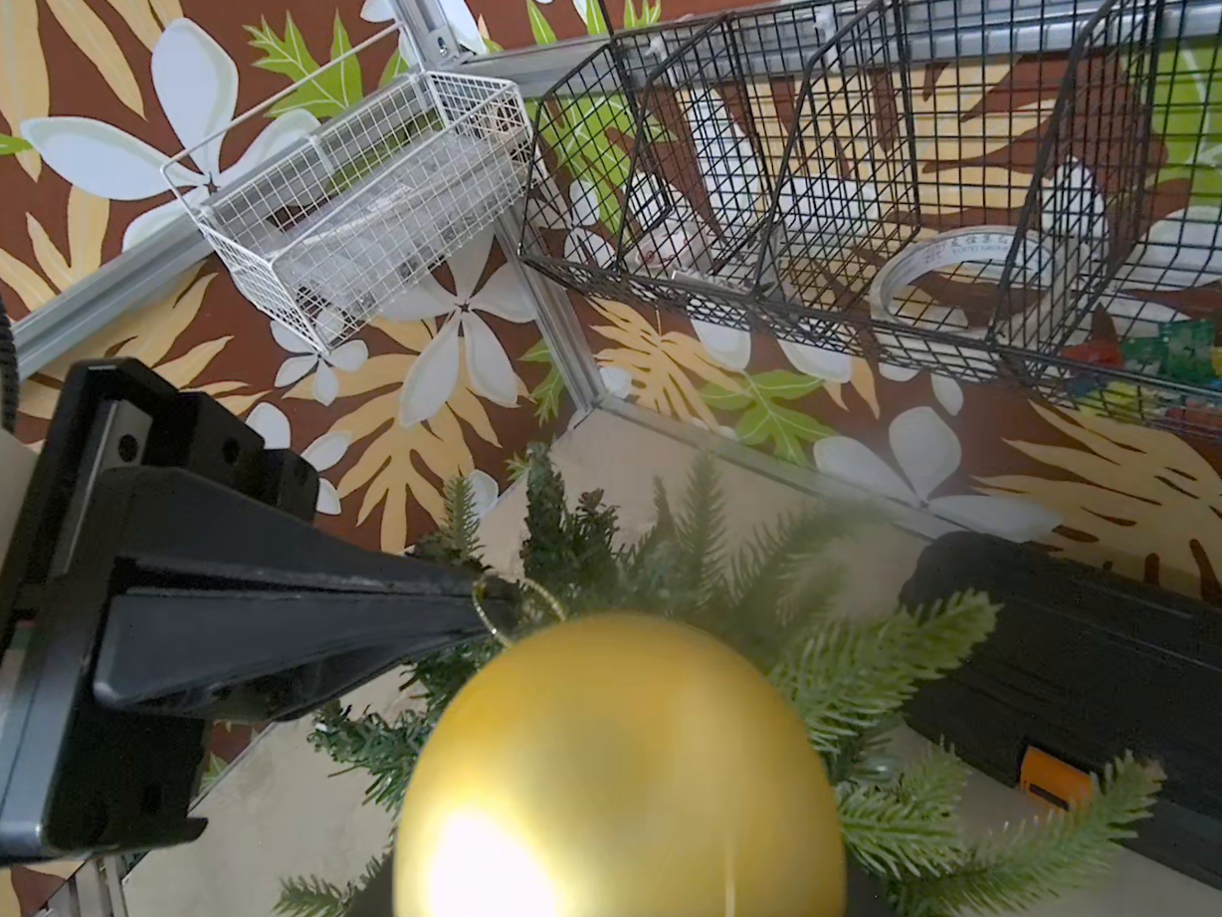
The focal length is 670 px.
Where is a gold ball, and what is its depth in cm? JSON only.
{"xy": [617, 833], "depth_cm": 6.6}
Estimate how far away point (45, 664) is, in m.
0.13
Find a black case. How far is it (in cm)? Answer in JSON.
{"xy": [1108, 668], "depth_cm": 40.8}
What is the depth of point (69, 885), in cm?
68.3
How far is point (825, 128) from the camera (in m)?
0.45
